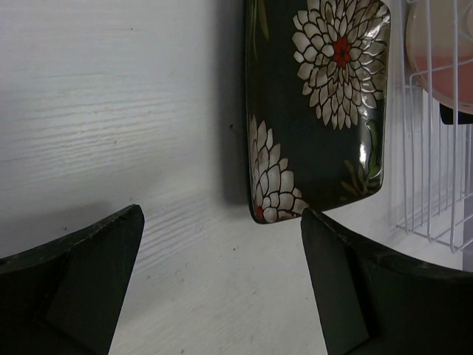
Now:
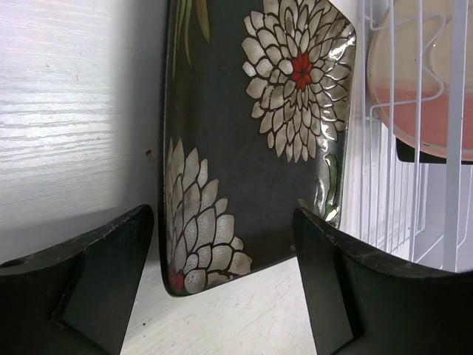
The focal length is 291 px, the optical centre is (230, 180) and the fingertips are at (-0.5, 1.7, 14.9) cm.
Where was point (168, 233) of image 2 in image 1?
[252, 178]
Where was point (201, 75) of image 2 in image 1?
[264, 66]
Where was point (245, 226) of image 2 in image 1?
[302, 180]
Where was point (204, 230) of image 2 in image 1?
[273, 181]
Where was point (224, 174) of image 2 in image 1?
[284, 140]
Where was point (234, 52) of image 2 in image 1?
[286, 45]
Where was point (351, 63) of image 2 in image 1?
[386, 39]
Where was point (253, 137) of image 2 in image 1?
[304, 111]
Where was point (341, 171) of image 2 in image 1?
[382, 136]
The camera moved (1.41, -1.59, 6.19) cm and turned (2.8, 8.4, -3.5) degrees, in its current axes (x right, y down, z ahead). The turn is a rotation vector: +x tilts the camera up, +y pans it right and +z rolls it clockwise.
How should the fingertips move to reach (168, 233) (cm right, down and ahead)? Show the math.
Match in image 1: (252, 178)
Lens distortion: small
Without the rotation = (252, 178) rotated by (-2.8, -8.4, 3.5) degrees = (209, 192)
Disparity in x = 209 - 168 = 41 px
Pixels from centre = 209 - 230 = -21 px
Depth = (focal length * move right - pixels from centre * move ahead) / disparity = (291 * 1.41 - (-21) * 6.19) / 41 = (410.31 - (-129.99)) / 41 = 540.3 / 41 = 13.2 cm
Right of the camera = (x - centre x) * depth / focal length = (168 - 230) * 13.2 / 291 = -2.8 cm
Down from the camera = (y - centre y) * depth / focal length = (233 - 180) * 13.2 / 291 = 2.4 cm
Offset = (right, down, depth) - fingertips = (-2.8, 2.4, 13.2) - (-0.5, 1.7, 14.9) = (-2.3, 0.7, -1.7) cm
Between the fingers? maybe
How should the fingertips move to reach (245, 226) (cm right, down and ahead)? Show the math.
Match in image 1: (302, 180)
Lens distortion: small
Without the rotation = (302, 180) rotated by (-2.8, -8.4, 3.5) degrees = (258, 197)
Disparity in y = 197 - 226 = -29 px
Pixels from centre = 197 - 180 = 17 px
Depth = (focal length * move down - pixels from centre * move ahead) / disparity = (291 * (-1.59) - 17 * 6.19) / (-29) = (-462.69 - 105.23) / (-29) = -567.92 / (-29) = 19.6 cm
Right of the camera = (x - centre x) * depth / focal length = (245 - 230) * 19.6 / 291 = 1.0 cm
Down from the camera = (y - centre y) * depth / focal length = (226 - 180) * 19.6 / 291 = 3.1 cm
Offset = (right, down, depth) - fingertips = (1.0, 3.1, 19.6) - (-0.5, 1.7, 14.9) = (1.5, 1.4, 4.7) cm
Between the fingers? no
